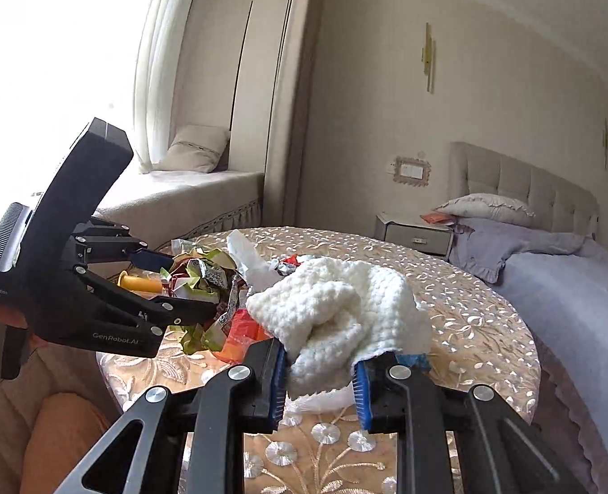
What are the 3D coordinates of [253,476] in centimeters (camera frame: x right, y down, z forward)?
(-4.1, 16.8, 14.8)

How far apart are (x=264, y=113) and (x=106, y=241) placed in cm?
151.6

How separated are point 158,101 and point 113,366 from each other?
1.699m

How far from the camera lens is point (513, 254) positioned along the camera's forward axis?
1.038 meters

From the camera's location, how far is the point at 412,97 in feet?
5.547

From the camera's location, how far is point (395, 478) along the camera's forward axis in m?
0.146

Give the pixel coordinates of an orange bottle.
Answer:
[139,282]

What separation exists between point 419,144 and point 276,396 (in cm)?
207.5

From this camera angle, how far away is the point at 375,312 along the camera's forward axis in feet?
0.363

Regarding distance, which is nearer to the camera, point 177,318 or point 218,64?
point 177,318

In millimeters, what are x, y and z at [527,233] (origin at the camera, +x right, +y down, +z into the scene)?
(1385, -98, 1297)

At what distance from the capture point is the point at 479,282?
1.833 feet

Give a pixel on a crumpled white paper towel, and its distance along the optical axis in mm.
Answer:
(343,314), 109 mm

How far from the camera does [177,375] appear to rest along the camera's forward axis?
0.796 feet

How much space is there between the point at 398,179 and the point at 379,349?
1.984 m

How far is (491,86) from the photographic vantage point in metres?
1.545

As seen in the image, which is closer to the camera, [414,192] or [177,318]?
[177,318]

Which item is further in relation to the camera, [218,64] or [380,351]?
[218,64]

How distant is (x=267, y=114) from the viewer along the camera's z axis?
1.469m
